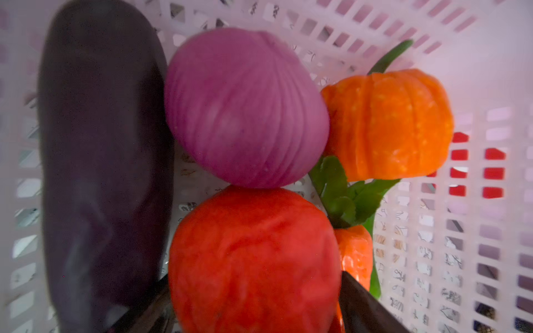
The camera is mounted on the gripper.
Q: Does the long dark purple eggplant near (100, 158) lie closer than 0.2m to the tips of the claw?
A: Yes.
Q: lateral offset of the small orange pumpkin near (389, 123) from the gripper fingers?
A: Best guess: 0.065m to the right.
Q: Give the up/down error between the gripper's forward axis and the small orange pumpkin near (389, 123), measured in the wrist camera view.
A: You need 0.068m up.
Q: To center the gripper on the orange carrot near (354, 250), go left or right?
A: Easy: right.
Q: the move, not forward, that aims the claw at the ribbed purple onion near (245, 110)?
A: 0.004m to the left and 0.078m up in the tool frame.
